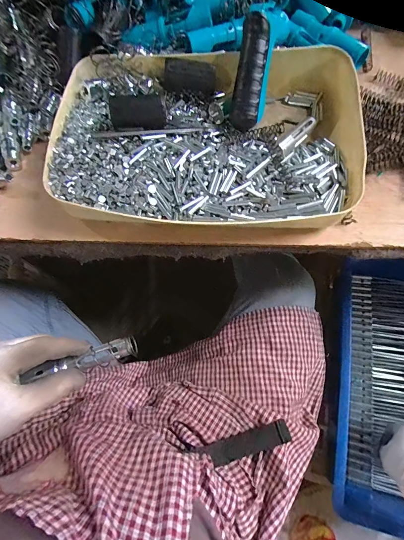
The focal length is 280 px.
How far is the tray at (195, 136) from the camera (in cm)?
32.9
